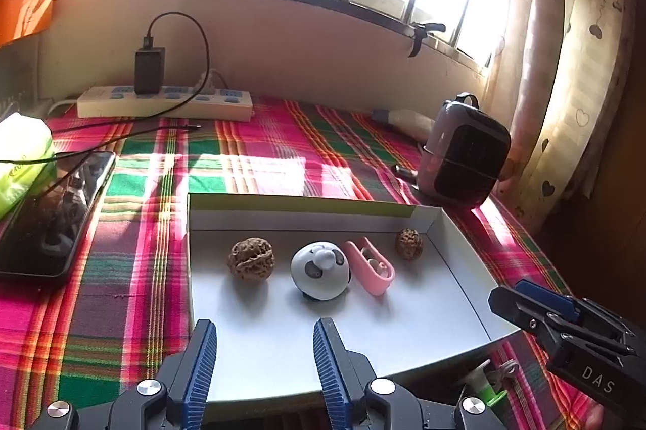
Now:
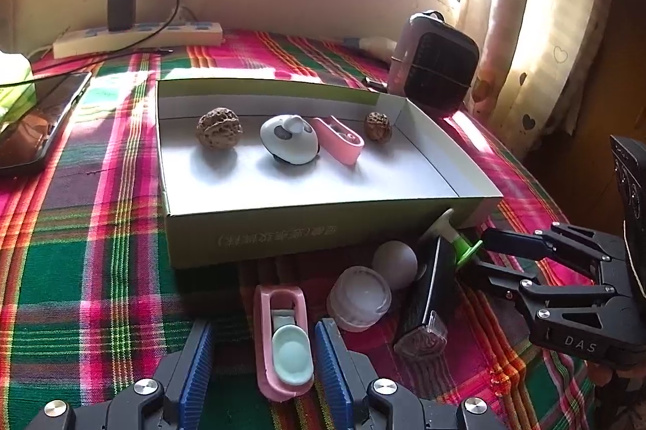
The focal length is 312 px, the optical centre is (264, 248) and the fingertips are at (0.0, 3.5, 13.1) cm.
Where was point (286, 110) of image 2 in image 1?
[318, 229]
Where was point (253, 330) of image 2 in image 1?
out of view
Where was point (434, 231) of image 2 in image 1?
[466, 380]
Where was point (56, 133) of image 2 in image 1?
[79, 236]
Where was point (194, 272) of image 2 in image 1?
[222, 425]
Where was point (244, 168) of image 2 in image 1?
[275, 304]
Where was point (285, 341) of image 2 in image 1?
out of view
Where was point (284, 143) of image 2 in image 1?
[315, 281]
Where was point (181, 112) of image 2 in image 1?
[212, 224]
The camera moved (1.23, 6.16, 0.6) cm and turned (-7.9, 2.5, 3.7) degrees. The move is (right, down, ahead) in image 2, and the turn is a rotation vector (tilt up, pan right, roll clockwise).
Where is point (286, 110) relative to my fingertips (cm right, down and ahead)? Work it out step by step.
Match in image 1: (318, 229)
Lens distortion: too large to triangulate
Depth by eye: about 24.9 cm
Right of the camera: about 1.9 cm
Down from the camera: about -11.8 cm
Offset = (right, down, depth) - fingertips = (1.9, -11.8, 24.9) - (0.0, 3.5, 13.1) = (1.9, -15.3, 11.8) cm
Would closing now pinch that exact spot? no
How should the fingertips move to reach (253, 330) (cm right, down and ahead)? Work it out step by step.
Match in image 1: out of view, so can't triangulate
Depth by eye: about 13.3 cm
Right of the camera = (x - centre x) * depth / focal length = (253 - 264) * 13.3 / 312 = -0.5 cm
Down from the camera = (y - centre y) * depth / focal length = (330 - 248) * 13.3 / 312 = 3.5 cm
Offset = (right, down, depth) - fingertips = (-0.5, 3.5, 13.3) - (0.0, 3.5, 13.1) = (-0.5, 0.0, 0.2) cm
Would closing now pinch that exact spot? yes
